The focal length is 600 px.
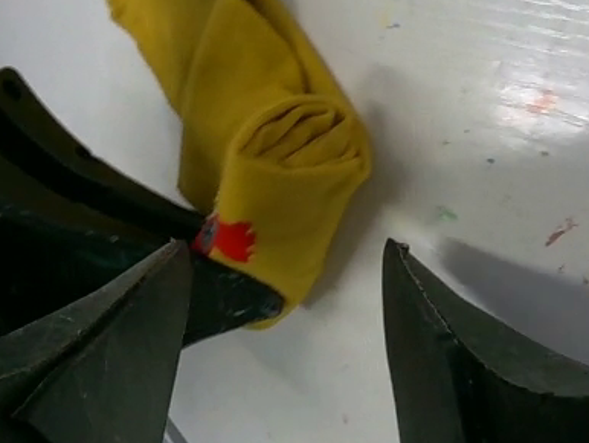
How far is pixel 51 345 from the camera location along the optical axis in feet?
0.280

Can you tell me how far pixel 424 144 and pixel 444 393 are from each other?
0.080 metres

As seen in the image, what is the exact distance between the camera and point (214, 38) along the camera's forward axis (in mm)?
183

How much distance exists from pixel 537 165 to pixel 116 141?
0.255m

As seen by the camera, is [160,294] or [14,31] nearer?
[160,294]

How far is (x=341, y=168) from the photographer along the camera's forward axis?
0.155 m

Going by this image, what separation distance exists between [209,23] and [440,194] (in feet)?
0.305

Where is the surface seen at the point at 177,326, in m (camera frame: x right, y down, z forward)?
(-0.026, 0.023, 0.137)

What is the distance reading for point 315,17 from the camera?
0.168m

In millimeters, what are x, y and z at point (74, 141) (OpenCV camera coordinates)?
(-76, -28, 206)

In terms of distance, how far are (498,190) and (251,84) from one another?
82 mm

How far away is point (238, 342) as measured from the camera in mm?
265

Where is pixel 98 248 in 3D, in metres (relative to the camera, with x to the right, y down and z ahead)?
(-0.057, 0.008, 0.177)

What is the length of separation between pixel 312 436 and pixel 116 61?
0.655ft

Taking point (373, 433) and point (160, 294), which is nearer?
point (160, 294)

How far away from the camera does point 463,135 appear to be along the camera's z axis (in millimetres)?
137

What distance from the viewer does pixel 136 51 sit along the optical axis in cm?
27.6

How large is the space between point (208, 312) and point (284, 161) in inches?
2.41

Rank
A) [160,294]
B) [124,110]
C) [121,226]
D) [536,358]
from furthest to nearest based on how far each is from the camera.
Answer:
[124,110] → [121,226] → [160,294] → [536,358]

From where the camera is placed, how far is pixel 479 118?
0.434 feet

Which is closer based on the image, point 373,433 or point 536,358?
point 536,358

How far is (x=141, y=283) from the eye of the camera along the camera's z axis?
11.4cm

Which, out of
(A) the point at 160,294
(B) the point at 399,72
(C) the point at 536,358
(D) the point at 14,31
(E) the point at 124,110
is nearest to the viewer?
(C) the point at 536,358
